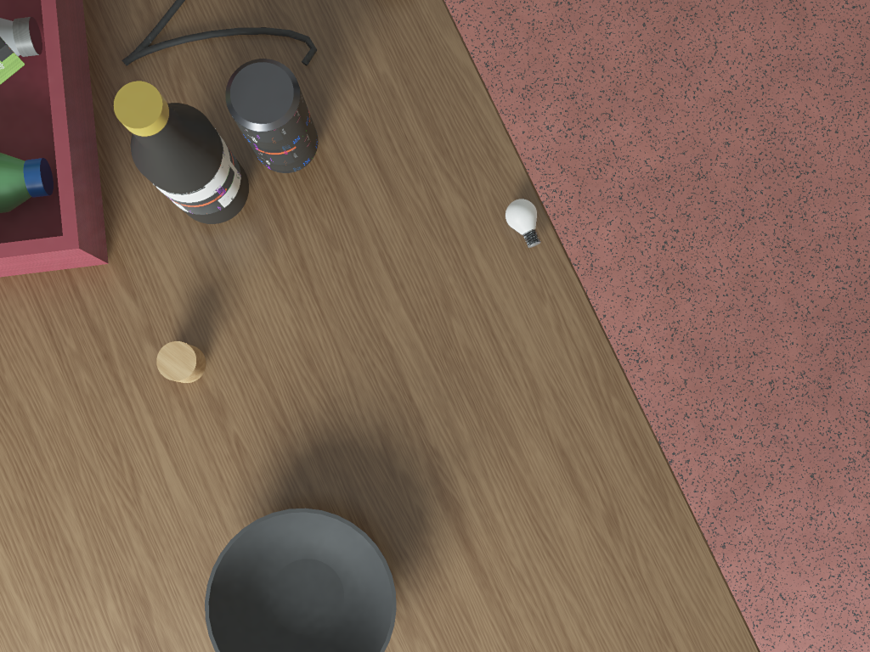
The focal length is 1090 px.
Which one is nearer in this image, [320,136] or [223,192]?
[223,192]

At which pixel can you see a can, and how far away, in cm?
(272, 115), 77.0 cm

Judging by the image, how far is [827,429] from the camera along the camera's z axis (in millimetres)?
1531

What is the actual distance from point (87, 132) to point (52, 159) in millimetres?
44

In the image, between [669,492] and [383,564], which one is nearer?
[383,564]

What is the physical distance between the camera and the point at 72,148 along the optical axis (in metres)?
0.83

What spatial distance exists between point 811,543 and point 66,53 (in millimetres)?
1166

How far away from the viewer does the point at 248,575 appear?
0.86 metres

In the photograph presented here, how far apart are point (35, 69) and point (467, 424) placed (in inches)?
18.22

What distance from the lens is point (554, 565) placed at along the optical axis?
2.863 feet

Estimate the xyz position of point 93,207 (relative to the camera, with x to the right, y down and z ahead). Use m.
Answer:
(-0.272, -0.094, 0.870)

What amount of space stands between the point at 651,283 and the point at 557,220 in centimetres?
16.0

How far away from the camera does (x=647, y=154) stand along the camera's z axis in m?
1.57

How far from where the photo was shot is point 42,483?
87.7 centimetres

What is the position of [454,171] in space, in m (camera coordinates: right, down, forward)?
(0.016, -0.128, 0.903)

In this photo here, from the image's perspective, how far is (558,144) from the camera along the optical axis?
5.145ft

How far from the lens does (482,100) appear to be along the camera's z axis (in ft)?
2.98
